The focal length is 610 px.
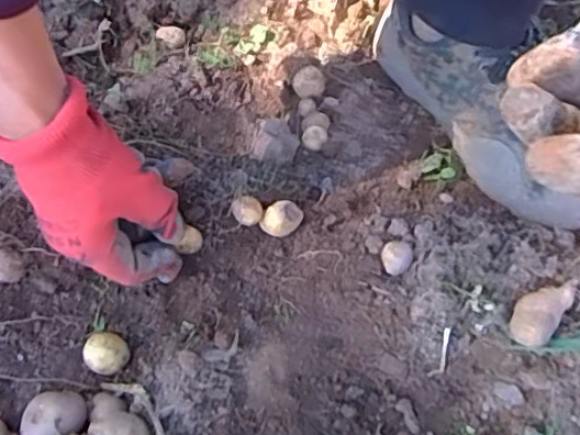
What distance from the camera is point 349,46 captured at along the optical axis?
0.527 meters

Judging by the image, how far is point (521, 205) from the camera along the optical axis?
44.0 cm

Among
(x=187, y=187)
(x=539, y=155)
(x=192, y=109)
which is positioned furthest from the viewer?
(x=192, y=109)

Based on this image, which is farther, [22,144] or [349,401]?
[349,401]

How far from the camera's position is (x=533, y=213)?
438 millimetres

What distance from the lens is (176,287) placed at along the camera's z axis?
0.397 meters

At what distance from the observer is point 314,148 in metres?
0.477

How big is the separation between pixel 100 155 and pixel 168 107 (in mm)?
166

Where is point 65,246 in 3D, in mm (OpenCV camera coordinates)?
(-127, 16, 331)

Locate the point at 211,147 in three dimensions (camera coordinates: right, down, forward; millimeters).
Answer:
(-61, -52, 464)

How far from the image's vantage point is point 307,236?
1.332 feet

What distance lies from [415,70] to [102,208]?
27.2 cm

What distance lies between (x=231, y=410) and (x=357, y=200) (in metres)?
0.173

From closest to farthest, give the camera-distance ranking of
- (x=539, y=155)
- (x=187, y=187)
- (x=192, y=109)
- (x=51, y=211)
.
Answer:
(x=539, y=155)
(x=51, y=211)
(x=187, y=187)
(x=192, y=109)

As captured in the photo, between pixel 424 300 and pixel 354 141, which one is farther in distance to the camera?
pixel 354 141

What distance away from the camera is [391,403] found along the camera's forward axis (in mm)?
381

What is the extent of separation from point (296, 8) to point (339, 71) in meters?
0.076

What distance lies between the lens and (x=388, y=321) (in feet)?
1.266

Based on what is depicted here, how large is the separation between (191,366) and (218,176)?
5.23 inches

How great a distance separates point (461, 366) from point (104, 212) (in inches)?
9.18

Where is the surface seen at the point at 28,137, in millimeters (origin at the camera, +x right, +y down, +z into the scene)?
(-130, -40, 292)

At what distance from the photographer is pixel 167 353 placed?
37.3 centimetres

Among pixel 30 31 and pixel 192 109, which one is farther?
pixel 192 109
